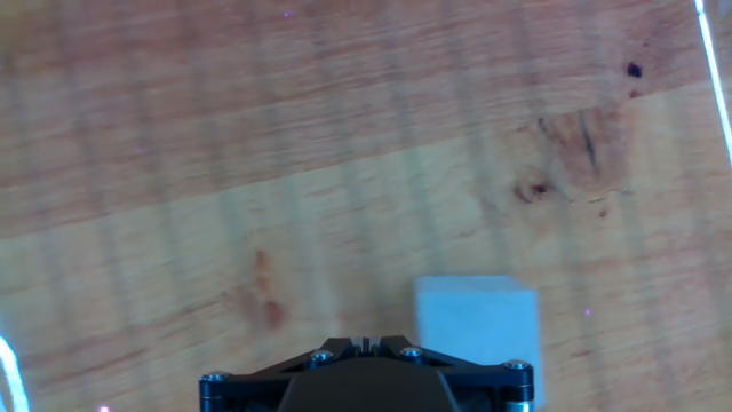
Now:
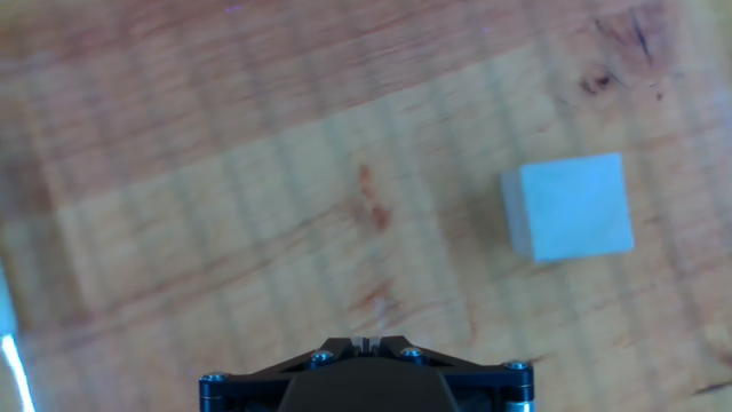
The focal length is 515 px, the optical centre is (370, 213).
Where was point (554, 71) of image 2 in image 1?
[486, 171]
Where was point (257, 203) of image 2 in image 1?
[135, 279]
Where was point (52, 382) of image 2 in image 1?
out of view
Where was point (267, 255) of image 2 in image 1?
[138, 341]
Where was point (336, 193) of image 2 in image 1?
[226, 279]
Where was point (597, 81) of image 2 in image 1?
[533, 189]
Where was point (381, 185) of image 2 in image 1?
[278, 276]
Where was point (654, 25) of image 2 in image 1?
[606, 133]
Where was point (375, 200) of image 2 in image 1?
[270, 293]
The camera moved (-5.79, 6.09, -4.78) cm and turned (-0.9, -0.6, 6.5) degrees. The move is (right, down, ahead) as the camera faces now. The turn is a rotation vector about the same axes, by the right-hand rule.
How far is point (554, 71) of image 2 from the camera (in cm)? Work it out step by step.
Match in image 1: (486, 171)
Lens distortion: small
With the camera's turn undone = (486, 171) rotated by (0.9, 0.6, -6.5) degrees = (486, 150)
Shift in y = 150 - 71 = 79 px
Pixels from centre = 150 - 213 = -63 px
Depth = (focal length × move down - pixels from centre × move ahead) / shift = (515 × 6.09 - (-63) × (-4.78)) / 79 = (3136.35 - 301.14) / 79 = 2835.21 / 79 = 35.9 cm
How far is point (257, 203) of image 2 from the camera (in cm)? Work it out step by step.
Match in image 1: (135, 279)
Lens distortion: small
With the camera's turn undone = (135, 279) rotated by (0.9, 0.6, -6.5) degrees = (150, 296)
Shift in x = 150 - 257 = -107 px
Pixels from centre = 150 - 370 = -220 px
Depth = (focal length × move right - pixels from centre × move ahead) / shift = (515 × (-5.79) - (-220) × (-4.78)) / (-107) = (-2981.85 - 1051.6) / (-107) = -4033.45 / (-107) = 37.7 cm
